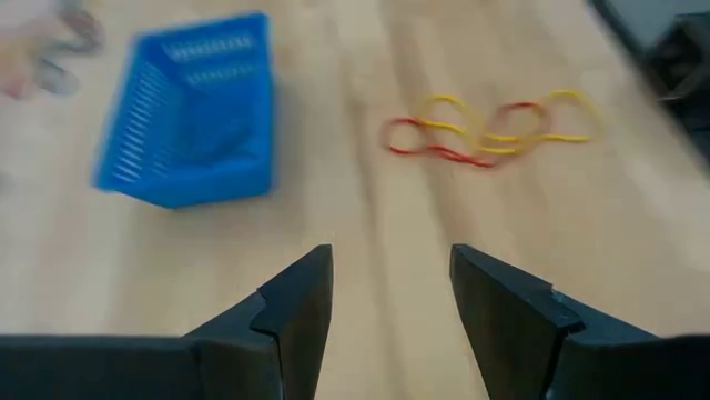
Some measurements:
**How much is the distance from the point at (208, 227) to the blue basket at pixel (188, 111)?**
~0.121 meters.

**Depth to the point at (354, 45), please.**
~0.342 meters.

**depth of the blue basket at pixel (188, 111)**
~0.323 meters.

**Distance of the point at (137, 109) from the lens?**
~0.274 meters.

**please estimate depth for the point at (436, 63)**
~0.317 meters.

